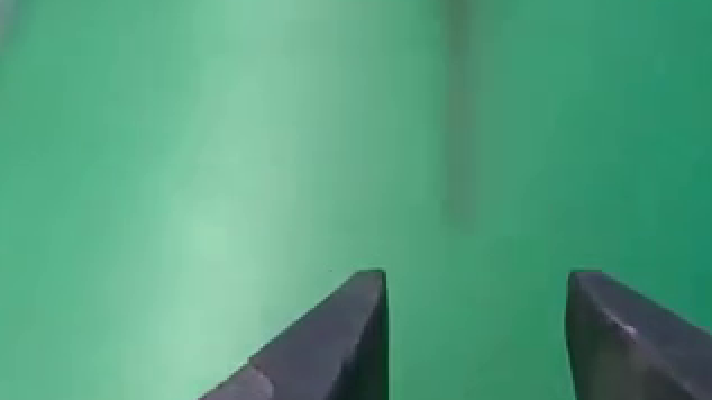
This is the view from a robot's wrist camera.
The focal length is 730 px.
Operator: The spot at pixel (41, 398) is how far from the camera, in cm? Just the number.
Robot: 31
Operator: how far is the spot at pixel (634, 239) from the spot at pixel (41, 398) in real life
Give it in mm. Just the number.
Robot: 262
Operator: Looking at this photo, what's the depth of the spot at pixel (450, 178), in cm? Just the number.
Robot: 32
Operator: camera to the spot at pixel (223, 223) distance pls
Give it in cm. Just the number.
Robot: 32
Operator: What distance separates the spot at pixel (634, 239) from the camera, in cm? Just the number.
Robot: 32
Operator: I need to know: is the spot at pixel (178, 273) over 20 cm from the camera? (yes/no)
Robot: yes
